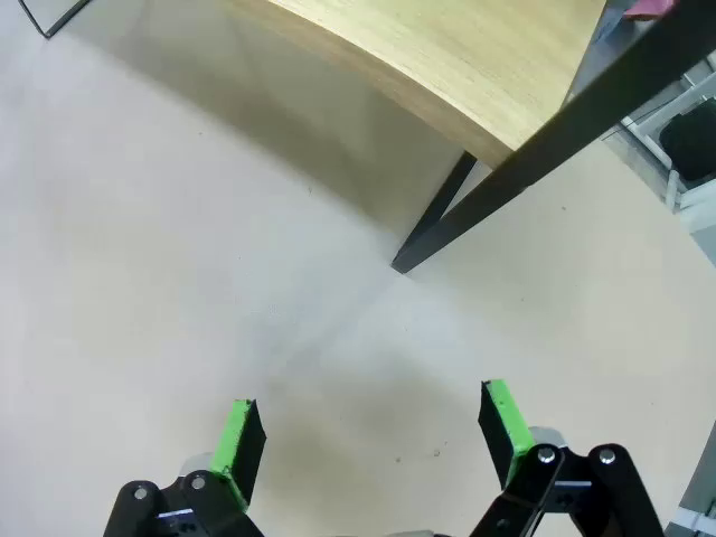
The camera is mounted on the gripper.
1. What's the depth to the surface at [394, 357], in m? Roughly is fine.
Looks like 0.25m.
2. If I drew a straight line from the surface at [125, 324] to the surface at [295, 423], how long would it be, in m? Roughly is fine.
approx 0.14m
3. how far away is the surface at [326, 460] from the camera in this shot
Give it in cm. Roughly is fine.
24cm from the camera.
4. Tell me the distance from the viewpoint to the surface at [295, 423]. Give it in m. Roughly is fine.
The surface at [295, 423] sits about 0.24m away.
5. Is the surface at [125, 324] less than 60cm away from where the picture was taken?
yes
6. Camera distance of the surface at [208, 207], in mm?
Maybe 264mm.
